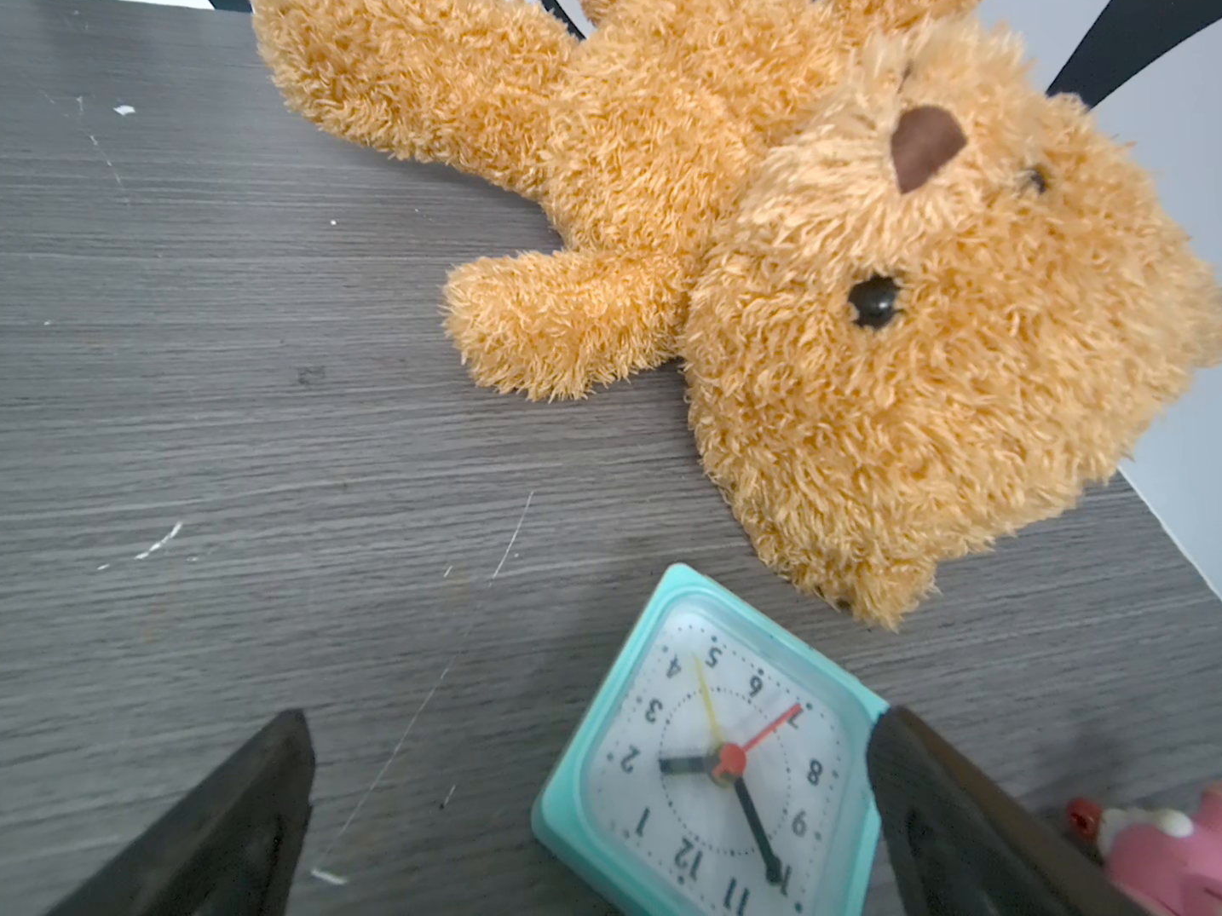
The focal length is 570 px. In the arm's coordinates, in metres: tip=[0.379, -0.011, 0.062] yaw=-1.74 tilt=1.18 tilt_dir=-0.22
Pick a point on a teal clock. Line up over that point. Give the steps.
Teal clock: pixel (719, 761)
Going straight down, the gripper lands at: (593, 764)
Error right in the picture ≈ 0.025 m
Error up in the picture ≈ 0.001 m
Picture right, in the arm's axes = (cos(yaw), sin(yaw)) = (cos(-1.74), sin(-1.74)) = (-0.168, -0.986)
Picture up, in the arm's axes = (-sin(yaw), cos(yaw)) = (0.986, -0.168)
Move = error right × picture right + error up × picture up = 0.025 × (-0.168, -0.986) + 0.001 × (0.986, -0.168) = (-0.003, -0.025) m
Goal = tip + move = (0.379, -0.011) + (-0.003, -0.025) = (0.376, -0.036) m
Distance to move = √((-0.003)² + (-0.025)²) = 0.025 m
Lined up before moving (within 0.02 m)? 0.025 ≥ 0.02, so no
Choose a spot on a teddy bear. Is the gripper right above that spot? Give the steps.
Teddy bear: pixel (835, 248)
Going straight down, the gripper lands at: (593, 764)
Error right in the picture ≈ 0.049 m
Error up in the picture ≈ 0.089 m
Picture right, in the arm's axes = (cos(yaw), sin(yaw)) = (cos(-1.74), sin(-1.74)) = (-0.168, -0.986)
Picture up, in the arm's axes = (-sin(yaw), cos(yaw)) = (0.986, -0.168)
Move = error right × picture right + error up × picture up = 0.049 × (-0.168, -0.986) + 0.089 × (0.986, -0.168) = (0.080, -0.063) m
Goal = tip + move = (0.379, -0.011) + (0.080, -0.063) = (0.459, -0.074) m
Distance to move = √(0.080² + (-0.063)²) = 0.102 m
Lined up (within 0.02 m)? 0.102 ≥ 0.02, so no
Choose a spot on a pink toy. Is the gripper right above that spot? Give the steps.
Pink toy: pixel (1198, 849)
Going straight down, the gripper lands at: (593, 764)
Error right in the picture ≈ 0.132 m
Error up in the picture ≈ -0.010 m
Picture right, in the arm's axes = (cos(yaw), sin(yaw)) = (cos(-1.74), sin(-1.74)) = (-0.168, -0.986)
Picture up, in the arm's axes = (-sin(yaw), cos(yaw)) = (0.986, -0.168)
Move = error right × picture right + error up × picture up = 0.132 × (-0.168, -0.986) + (-0.010) × (0.986, -0.168) = (-0.032, -0.128) m
Goal = tip + move = (0.379, -0.011) + (-0.032, -0.128) = (0.347, -0.139) m
Distance to move = √((-0.032)² + (-0.128)²) = 0.132 m
Lined up (within 0.02 m)? 0.132 ≥ 0.02, so no
